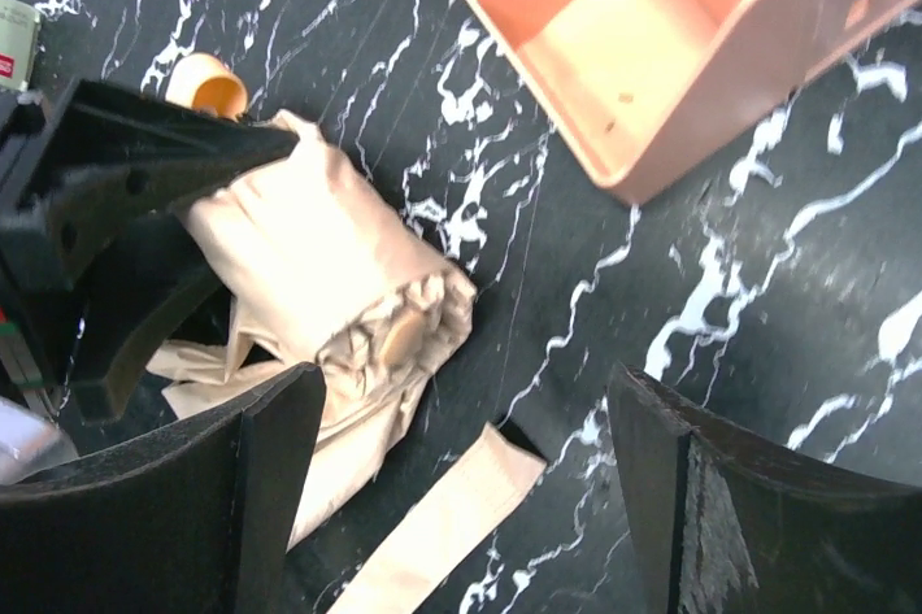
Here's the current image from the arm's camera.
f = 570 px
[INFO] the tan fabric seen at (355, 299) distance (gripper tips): 2.2 in.
